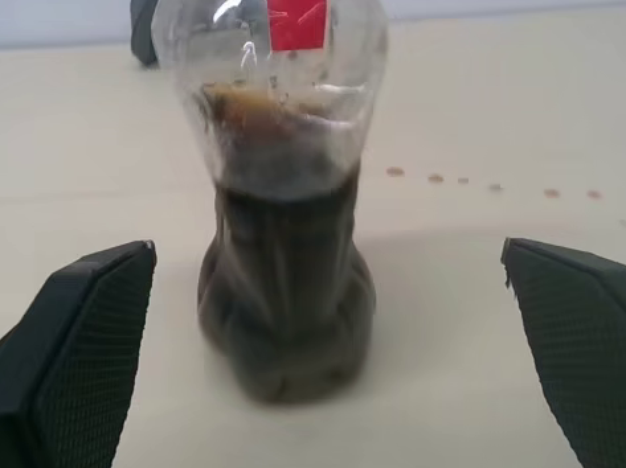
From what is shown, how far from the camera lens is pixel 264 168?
12.0 cm

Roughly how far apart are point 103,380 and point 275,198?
0.201ft

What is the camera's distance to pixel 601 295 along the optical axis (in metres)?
0.075

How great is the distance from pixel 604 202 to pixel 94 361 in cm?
25.2

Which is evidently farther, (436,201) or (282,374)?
(436,201)

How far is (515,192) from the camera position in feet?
0.872

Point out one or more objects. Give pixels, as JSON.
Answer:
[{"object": "drink", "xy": [285, 287]}]

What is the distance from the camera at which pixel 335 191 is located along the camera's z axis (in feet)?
0.419

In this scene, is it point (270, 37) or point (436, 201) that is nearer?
point (270, 37)

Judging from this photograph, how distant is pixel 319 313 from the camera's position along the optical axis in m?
0.146

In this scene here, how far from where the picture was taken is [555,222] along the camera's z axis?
0.793 feet

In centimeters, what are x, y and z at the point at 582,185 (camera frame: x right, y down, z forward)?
(13.7, -2.5, 26.8)

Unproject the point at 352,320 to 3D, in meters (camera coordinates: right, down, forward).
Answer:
(0.012, 0.026, 0.159)

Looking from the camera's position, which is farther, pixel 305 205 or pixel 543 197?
pixel 543 197

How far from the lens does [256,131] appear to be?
0.116 metres

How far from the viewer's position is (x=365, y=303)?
0.168 m

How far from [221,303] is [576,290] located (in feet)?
0.329
